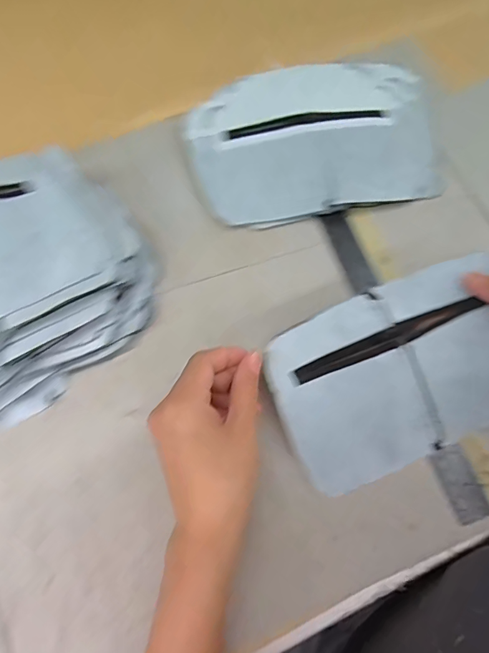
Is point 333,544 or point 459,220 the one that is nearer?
point 333,544

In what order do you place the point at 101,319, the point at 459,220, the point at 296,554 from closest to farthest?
the point at 296,554 < the point at 101,319 < the point at 459,220

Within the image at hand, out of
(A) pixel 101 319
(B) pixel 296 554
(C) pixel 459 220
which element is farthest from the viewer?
(C) pixel 459 220

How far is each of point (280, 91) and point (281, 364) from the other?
0.284m

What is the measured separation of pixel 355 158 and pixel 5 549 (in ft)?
1.401

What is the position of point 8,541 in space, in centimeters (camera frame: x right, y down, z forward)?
(-17.2, 15.6, 30.2)

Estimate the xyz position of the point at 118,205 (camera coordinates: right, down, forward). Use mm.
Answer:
(-111, -106, 366)

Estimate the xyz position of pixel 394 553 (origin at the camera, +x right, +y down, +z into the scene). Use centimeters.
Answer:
(11.0, 16.7, 30.6)

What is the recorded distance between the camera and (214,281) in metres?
0.373

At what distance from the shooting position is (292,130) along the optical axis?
38.6cm

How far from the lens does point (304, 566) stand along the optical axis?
29.4cm

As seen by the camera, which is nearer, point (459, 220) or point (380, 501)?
point (380, 501)

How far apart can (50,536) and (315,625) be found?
199 millimetres

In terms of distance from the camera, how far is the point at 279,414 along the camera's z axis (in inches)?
12.53

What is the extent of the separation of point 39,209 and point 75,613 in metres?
0.292

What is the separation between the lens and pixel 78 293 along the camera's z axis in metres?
0.300

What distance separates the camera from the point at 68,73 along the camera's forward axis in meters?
0.577

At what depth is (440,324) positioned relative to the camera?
318mm

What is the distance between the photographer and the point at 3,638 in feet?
0.941

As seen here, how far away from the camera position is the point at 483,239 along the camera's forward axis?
373 millimetres

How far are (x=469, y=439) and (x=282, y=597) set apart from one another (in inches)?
7.19

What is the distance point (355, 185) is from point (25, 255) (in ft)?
0.929

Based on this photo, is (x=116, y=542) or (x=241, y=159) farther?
(x=241, y=159)
